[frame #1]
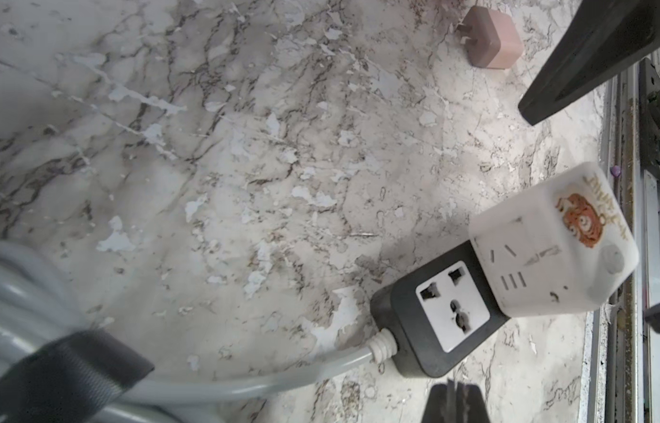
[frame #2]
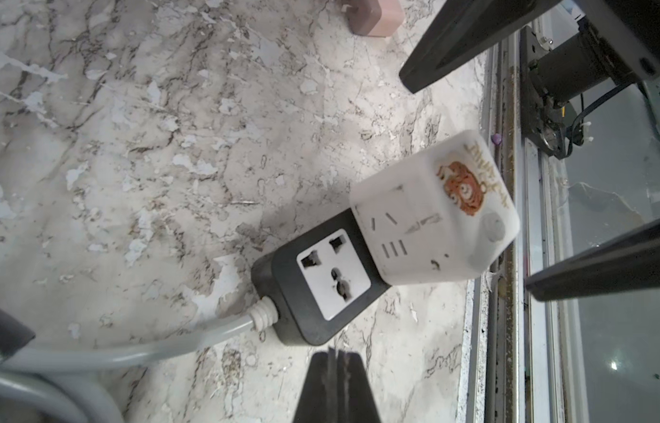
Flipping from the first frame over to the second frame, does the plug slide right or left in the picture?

left

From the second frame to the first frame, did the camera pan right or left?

left

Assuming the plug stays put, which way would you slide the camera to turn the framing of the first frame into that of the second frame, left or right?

right

